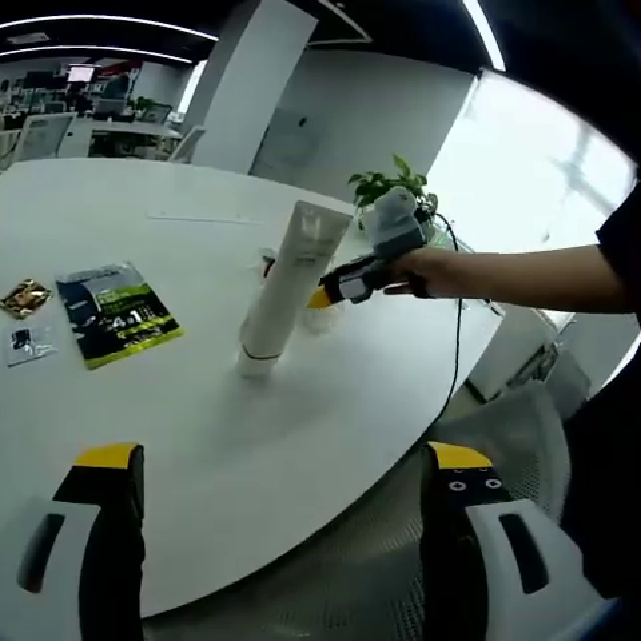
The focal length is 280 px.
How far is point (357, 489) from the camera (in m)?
0.233
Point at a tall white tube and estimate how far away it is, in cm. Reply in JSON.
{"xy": [318, 227], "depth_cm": 20.6}
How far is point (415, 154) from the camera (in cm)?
214.8
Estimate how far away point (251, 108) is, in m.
2.416
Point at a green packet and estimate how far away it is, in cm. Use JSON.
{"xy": [119, 319], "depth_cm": 27.9}
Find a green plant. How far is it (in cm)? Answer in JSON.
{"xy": [371, 183], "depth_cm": 100.4}
